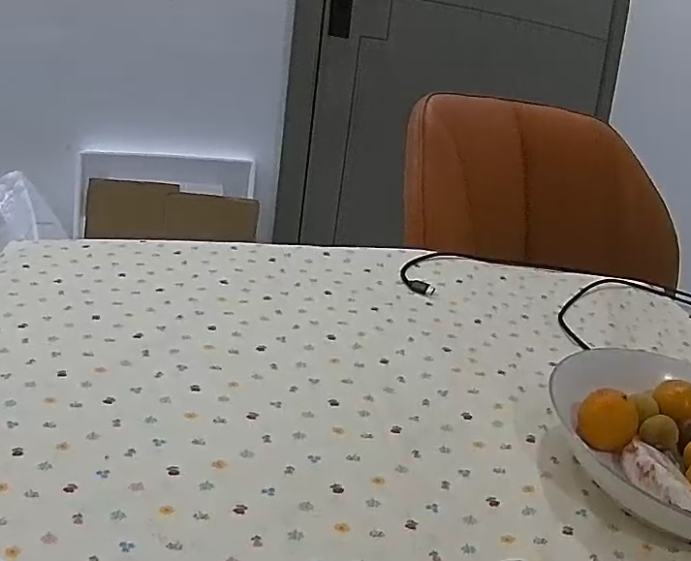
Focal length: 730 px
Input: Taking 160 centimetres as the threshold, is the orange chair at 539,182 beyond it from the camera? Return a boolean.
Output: False
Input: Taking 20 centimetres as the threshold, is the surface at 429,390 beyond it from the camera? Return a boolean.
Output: True
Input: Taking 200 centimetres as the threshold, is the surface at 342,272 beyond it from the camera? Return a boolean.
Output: False
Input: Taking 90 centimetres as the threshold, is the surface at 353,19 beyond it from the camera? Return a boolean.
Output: True
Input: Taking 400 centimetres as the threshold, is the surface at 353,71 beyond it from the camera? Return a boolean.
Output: False
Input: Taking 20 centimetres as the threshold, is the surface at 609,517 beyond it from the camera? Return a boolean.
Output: True
